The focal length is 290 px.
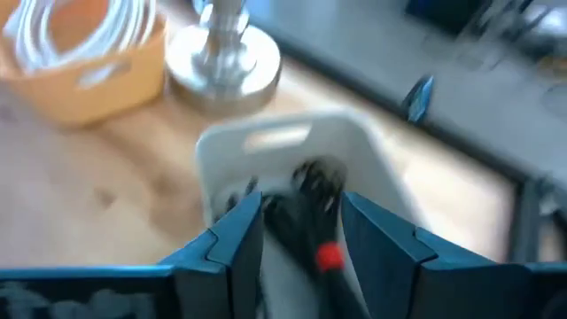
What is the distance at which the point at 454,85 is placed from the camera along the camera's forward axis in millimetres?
1830

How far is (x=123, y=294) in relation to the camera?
0.109ft

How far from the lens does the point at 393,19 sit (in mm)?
2166

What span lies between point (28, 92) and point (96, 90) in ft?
0.151

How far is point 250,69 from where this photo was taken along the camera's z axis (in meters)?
0.313

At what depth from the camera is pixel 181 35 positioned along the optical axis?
0.335 metres

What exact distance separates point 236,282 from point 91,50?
0.855ft

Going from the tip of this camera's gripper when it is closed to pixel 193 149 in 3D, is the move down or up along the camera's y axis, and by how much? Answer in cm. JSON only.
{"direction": "up", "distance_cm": 2.7}

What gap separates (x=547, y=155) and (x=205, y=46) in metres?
2.040

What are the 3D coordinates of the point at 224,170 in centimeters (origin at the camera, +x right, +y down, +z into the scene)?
(-4.8, 1.0, 23.7)

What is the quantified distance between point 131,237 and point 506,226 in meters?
0.361

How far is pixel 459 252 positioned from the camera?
62mm

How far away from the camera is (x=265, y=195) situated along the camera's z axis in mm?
266

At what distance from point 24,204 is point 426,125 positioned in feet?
1.352

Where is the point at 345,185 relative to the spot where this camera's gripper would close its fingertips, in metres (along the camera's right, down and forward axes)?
(0.050, 0.008, 0.171)

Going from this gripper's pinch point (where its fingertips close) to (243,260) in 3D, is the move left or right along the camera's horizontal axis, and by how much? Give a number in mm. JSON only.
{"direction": "left", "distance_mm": 20}

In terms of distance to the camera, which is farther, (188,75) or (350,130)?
(188,75)

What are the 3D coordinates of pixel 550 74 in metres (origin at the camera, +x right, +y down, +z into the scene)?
(1.928, -0.598, 2.057)

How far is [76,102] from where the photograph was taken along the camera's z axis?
25.4 centimetres

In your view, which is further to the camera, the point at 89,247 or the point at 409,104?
the point at 409,104

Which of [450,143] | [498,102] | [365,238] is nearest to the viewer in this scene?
[365,238]

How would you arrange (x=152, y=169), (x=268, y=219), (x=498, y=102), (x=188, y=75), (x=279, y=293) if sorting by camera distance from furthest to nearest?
(x=498, y=102), (x=188, y=75), (x=152, y=169), (x=268, y=219), (x=279, y=293)

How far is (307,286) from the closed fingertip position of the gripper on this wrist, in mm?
147

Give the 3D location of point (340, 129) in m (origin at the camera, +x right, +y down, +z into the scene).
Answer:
(0.050, -0.024, 0.250)

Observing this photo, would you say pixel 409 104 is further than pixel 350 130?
Yes

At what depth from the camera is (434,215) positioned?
29.1 centimetres

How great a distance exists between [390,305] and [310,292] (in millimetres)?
171
